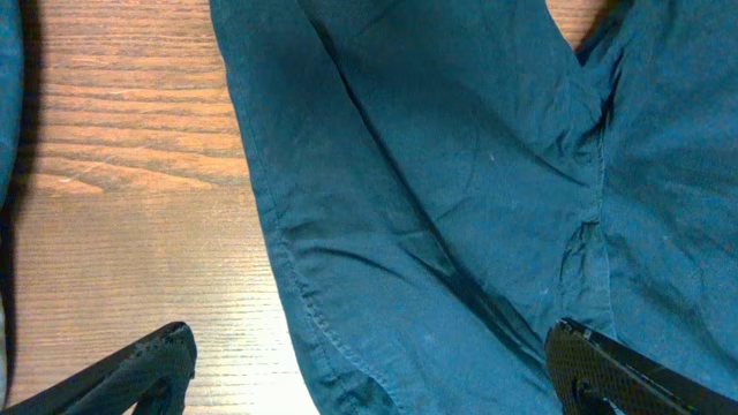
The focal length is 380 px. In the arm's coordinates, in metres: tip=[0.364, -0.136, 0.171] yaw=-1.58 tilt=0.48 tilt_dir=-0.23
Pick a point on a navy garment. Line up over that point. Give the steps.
Navy garment: pixel (496, 171)
Spot straight below the gripper: (343, 257)
Error right in the picture ≈ 0.114 m
Error up in the picture ≈ 0.065 m
Picture right, in the arm's axes = (cos(yaw), sin(yaw)) = (cos(-1.58), sin(-1.58)) = (-0.009, -1.000)
Picture up, in the arm's axes = (-sin(yaw), cos(yaw)) = (1.000, -0.009)
Move = error right * picture right + error up * picture up = 0.114 * (-0.009, -1.000) + 0.065 * (1.000, -0.009) = (0.064, -0.115) m
Target = tip + move = (0.364, -0.136) + (0.064, -0.115) = (0.428, -0.251) m
Distance to move = sqrt(0.064^2 + (-0.115)^2) = 0.132 m
Lined up before the move (within 0.02 m)? 0.132 >= 0.02, so no
